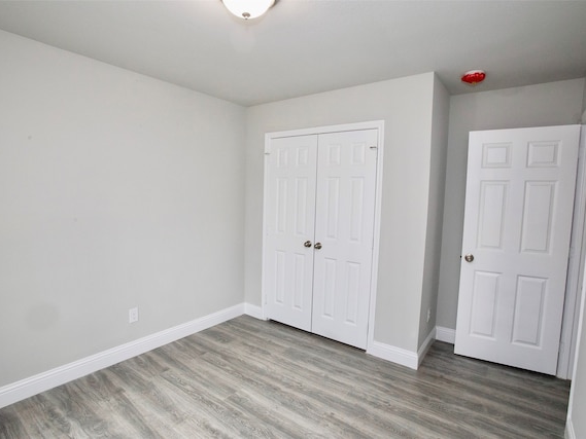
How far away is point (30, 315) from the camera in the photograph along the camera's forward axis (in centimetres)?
219

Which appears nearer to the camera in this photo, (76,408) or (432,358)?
(76,408)

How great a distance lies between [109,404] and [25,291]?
0.97 meters

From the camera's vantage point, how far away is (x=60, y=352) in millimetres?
2349

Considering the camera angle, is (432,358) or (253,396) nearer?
(253,396)

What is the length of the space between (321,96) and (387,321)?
7.28 ft

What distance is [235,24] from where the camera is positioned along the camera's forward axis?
6.13ft

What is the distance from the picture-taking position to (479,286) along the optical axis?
2.85 meters

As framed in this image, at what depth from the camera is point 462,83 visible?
2743 millimetres

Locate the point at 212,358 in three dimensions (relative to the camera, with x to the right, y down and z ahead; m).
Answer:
(-0.71, 1.23, 2.80)

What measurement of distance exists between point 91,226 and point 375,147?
95.8 inches

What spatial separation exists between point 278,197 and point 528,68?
7.88 ft

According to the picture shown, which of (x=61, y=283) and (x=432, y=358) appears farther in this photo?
(x=432, y=358)

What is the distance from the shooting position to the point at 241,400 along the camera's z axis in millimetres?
2235

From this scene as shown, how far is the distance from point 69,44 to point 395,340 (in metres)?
3.41

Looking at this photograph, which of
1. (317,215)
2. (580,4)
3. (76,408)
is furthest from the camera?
(317,215)

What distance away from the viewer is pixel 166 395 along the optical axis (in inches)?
89.3

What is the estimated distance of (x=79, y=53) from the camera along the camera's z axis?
7.58 feet

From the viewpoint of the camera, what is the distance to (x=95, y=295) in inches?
99.4

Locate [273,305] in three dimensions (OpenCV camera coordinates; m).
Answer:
(-0.22, 0.98, 3.59)

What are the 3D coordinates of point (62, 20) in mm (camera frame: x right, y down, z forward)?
(-1365, -1183, 1861)

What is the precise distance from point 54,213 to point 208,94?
5.85ft

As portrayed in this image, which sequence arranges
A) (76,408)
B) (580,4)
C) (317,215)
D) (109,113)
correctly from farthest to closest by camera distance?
(317,215) > (109,113) > (76,408) > (580,4)
